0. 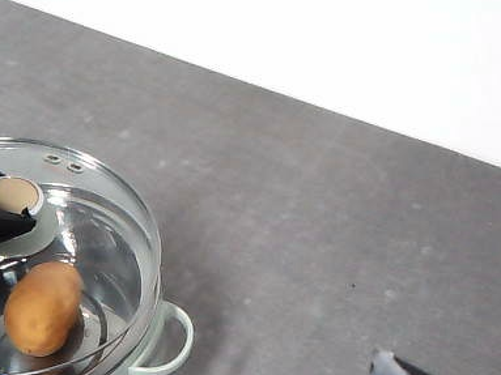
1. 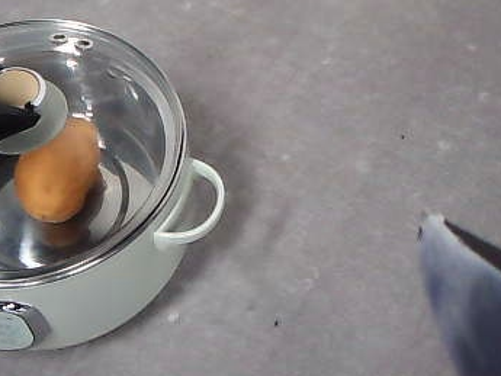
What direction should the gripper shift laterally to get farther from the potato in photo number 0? right
